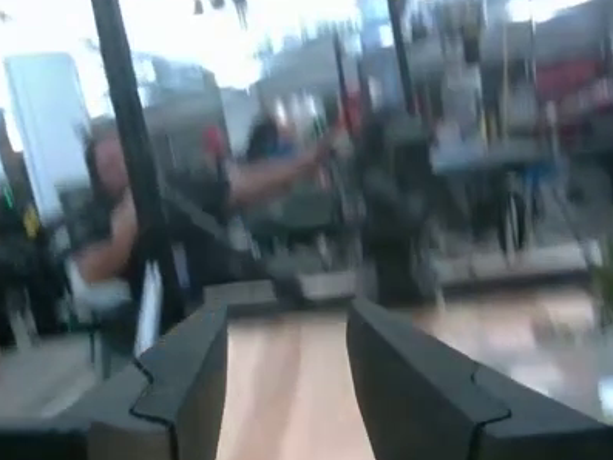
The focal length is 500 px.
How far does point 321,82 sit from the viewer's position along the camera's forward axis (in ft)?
9.87

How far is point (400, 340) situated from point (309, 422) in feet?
1.45

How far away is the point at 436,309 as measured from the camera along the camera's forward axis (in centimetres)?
73.0

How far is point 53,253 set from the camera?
2.777ft

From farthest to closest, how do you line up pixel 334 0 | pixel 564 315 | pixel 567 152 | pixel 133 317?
pixel 567 152 → pixel 334 0 → pixel 133 317 → pixel 564 315

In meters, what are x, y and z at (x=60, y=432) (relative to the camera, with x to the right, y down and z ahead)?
(-0.017, 0.014, 0.033)

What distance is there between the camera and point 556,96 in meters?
3.36

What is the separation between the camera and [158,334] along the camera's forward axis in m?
0.76

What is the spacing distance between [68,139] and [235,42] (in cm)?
155.2

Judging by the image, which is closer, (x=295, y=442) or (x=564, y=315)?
(x=295, y=442)

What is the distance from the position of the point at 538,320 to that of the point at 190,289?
50.4 cm

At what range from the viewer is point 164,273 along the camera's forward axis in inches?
30.97

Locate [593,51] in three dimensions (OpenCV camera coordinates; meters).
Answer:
(1.752, -1.100, 3.326)

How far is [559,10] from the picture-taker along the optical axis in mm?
3266

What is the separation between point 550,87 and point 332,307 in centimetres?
312.8

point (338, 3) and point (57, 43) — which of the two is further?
point (57, 43)

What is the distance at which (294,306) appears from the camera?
79.3cm

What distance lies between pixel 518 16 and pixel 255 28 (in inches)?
62.95

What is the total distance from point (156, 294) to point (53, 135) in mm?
3380

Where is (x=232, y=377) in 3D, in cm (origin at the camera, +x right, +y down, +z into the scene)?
(-9.2, 18.2, 61.0)

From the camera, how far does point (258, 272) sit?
78.5cm

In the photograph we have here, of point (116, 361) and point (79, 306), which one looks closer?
point (116, 361)

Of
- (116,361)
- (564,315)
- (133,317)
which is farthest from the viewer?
(133,317)
